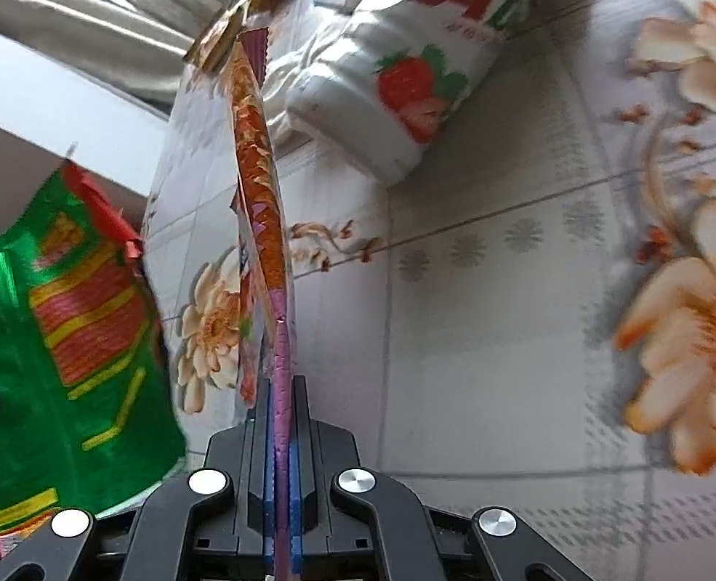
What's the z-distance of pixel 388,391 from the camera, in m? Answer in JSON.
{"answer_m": 0.173}

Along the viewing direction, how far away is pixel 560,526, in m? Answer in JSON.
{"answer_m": 0.114}

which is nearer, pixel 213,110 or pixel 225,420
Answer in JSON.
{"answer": "pixel 225,420"}

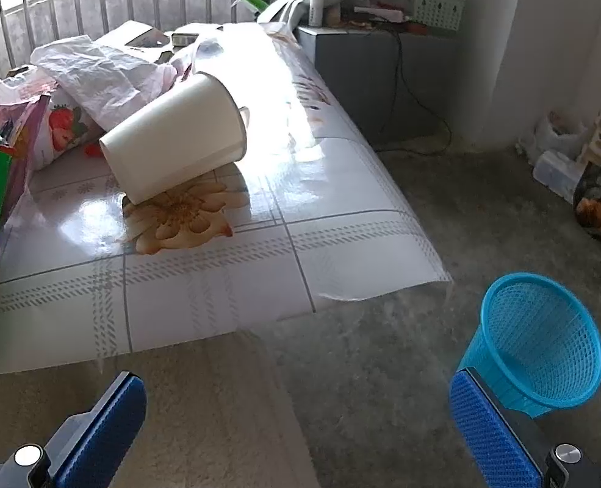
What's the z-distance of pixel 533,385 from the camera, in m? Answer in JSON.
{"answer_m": 0.600}

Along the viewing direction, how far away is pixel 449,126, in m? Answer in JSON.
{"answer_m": 1.309}

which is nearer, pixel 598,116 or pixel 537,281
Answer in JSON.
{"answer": "pixel 537,281"}

